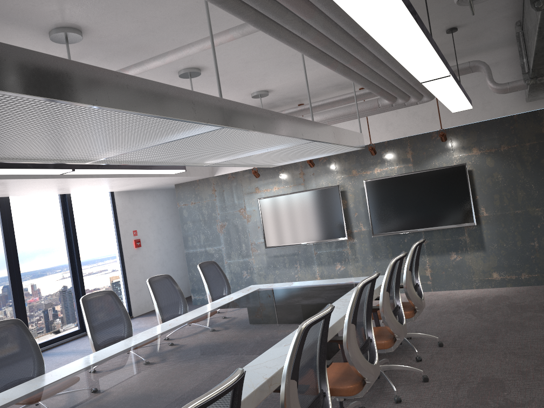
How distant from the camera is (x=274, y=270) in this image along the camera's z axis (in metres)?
9.01

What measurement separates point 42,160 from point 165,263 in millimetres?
7410

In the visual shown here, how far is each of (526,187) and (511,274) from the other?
1.32 m

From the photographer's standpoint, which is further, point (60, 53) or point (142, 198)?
point (142, 198)

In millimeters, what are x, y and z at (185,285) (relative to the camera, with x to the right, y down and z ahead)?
(-2022, 1909, 11127)

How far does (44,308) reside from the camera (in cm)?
797

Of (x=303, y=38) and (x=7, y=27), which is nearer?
(x=303, y=38)

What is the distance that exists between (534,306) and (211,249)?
5.80m

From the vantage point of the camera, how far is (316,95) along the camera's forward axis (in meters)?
7.43

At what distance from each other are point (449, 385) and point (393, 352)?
1082 mm

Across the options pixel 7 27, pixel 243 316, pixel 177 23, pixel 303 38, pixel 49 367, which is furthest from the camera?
pixel 49 367

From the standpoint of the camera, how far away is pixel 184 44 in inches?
175

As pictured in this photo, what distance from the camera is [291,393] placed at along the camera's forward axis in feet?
7.50

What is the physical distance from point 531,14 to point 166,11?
9.42ft

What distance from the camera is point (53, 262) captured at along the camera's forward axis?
27.1ft

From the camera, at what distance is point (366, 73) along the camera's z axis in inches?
172

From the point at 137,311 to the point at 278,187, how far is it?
3.86 meters

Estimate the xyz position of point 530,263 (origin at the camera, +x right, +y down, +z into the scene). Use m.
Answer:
(3.81, 0.88, 7.07)

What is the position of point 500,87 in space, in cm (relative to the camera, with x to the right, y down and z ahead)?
(283, -145, 594)

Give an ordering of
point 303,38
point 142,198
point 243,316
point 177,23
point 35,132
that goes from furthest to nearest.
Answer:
point 142,198 → point 243,316 → point 177,23 → point 303,38 → point 35,132

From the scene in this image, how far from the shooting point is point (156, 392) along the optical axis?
9.19 ft

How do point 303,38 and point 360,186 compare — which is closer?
point 303,38

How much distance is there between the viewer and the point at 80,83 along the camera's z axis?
83.5 inches
